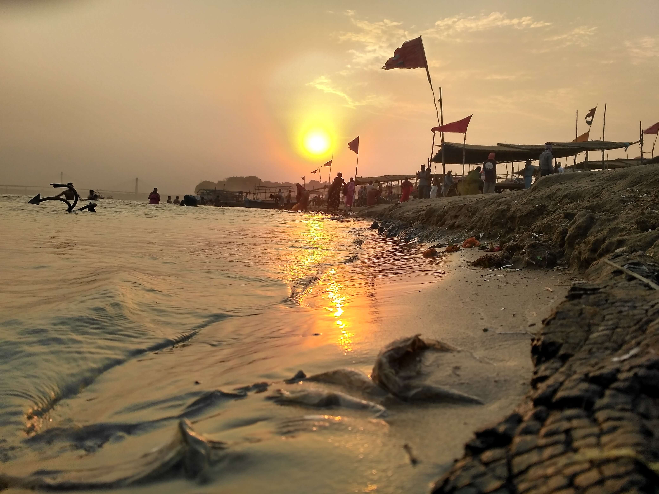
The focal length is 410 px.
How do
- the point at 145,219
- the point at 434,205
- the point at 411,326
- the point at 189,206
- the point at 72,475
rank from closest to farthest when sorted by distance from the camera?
the point at 72,475, the point at 411,326, the point at 434,205, the point at 145,219, the point at 189,206

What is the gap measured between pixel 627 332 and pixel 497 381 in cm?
51

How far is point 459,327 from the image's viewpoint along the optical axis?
101 inches

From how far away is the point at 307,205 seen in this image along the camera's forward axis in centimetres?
3309

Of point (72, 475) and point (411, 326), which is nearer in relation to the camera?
point (72, 475)

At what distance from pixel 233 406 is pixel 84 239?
7.21 meters

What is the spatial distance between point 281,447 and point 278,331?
1.62m

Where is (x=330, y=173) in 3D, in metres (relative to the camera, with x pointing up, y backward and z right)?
(7.45, -41.97, 0.06)

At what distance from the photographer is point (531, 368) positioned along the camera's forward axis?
5.96 feet

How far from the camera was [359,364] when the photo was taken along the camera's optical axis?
2.12 meters

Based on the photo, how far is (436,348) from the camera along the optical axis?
212 cm

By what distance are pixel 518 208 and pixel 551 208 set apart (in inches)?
21.5

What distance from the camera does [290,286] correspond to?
4.61 meters

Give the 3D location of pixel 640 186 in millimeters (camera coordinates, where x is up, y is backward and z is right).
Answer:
(708, -4828, 3626)

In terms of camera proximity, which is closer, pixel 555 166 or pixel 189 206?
pixel 555 166

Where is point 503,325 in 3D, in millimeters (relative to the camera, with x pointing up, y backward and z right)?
(-468, -2475, 1039)

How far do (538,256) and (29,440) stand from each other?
4115 millimetres

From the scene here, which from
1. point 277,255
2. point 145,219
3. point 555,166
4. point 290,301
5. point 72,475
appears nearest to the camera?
point 72,475

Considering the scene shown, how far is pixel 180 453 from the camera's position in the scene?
134 centimetres

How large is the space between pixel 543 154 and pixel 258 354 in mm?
12155

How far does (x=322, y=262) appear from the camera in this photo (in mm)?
6348

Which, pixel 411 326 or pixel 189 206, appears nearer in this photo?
pixel 411 326

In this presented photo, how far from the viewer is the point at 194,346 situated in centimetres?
278
